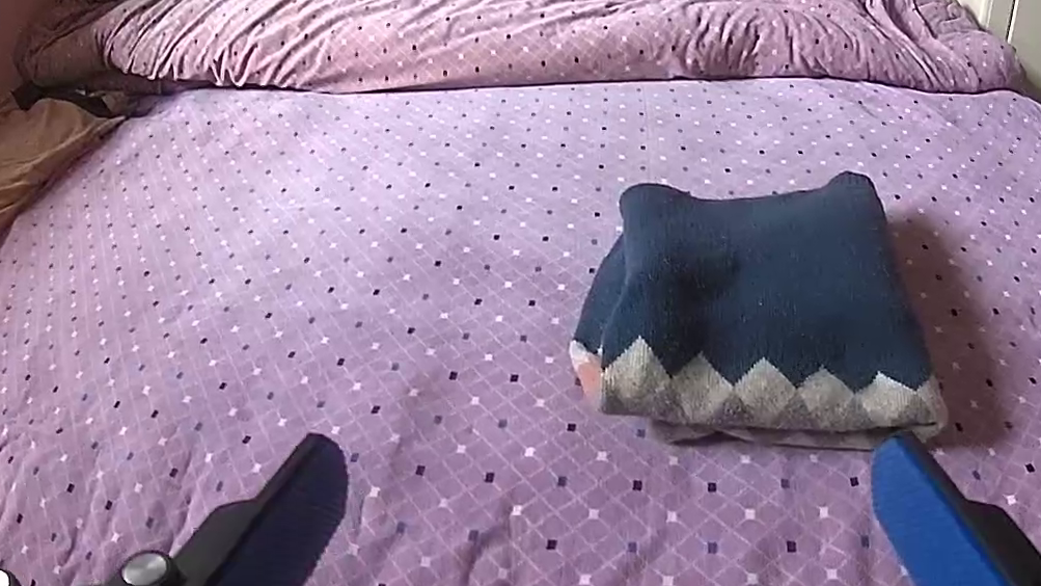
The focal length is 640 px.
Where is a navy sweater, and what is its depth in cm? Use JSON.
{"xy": [755, 319], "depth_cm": 45.6}
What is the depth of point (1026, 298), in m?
0.572
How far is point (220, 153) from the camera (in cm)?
85.7
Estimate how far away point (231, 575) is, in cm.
6.9
